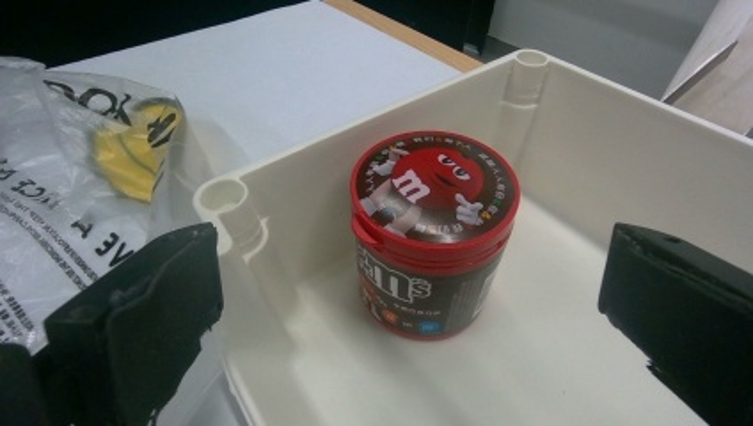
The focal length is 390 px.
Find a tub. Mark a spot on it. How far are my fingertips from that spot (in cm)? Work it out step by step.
Where the fingertips would meet: pixel (406, 235), depth ≈ 11.2 cm
Tub: pixel (435, 233), depth ≈ 13.0 cm
Ahead = object depth − fingertip depth = 13.0 − 11.2 = 1.8 cm
Right of the fingertips ≈ 1.1 cm
Down from the fingertips ≈ 0.0 cm
Straight-line distance = √(ahead² + right² + down²) = √(1.8² + 1.1² + 0.0²) = 2.1 cm
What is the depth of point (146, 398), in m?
0.061
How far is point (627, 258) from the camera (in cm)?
7.7
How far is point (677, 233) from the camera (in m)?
0.183
